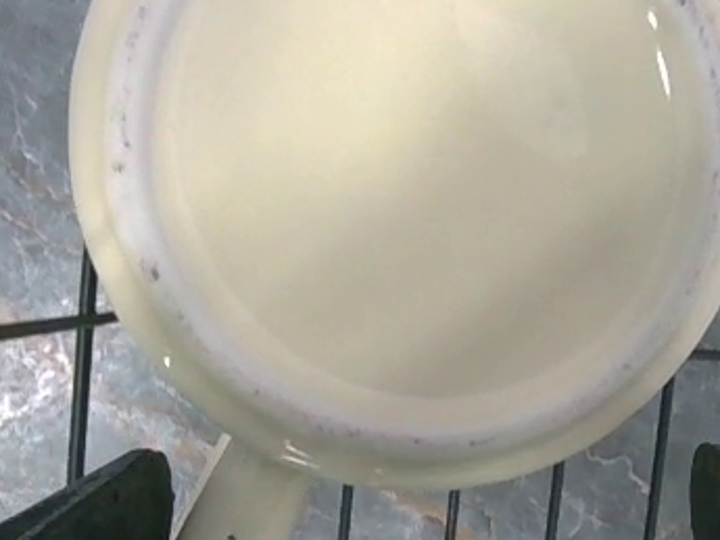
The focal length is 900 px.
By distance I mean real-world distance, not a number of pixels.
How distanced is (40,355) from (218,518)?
0.107m

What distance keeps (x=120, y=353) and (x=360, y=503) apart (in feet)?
0.244

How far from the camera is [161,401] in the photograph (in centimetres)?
23.8

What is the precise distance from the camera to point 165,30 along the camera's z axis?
12.6 cm

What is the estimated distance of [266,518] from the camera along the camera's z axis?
0.148 meters

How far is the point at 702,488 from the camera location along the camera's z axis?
0.135 meters

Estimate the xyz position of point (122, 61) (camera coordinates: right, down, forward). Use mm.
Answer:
(-31, -27, 126)

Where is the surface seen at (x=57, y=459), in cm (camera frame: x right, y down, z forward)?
(-7.8, 5.0, 23.7)

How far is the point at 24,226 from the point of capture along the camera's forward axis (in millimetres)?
237

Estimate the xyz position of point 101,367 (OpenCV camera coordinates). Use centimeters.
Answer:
(-6.6, 2.6, 23.8)

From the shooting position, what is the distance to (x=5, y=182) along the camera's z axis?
0.237 metres

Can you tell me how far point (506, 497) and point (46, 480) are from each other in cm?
12.2

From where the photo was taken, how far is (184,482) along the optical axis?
0.783 feet

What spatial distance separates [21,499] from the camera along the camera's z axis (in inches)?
9.32

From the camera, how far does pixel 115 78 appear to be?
0.126 meters
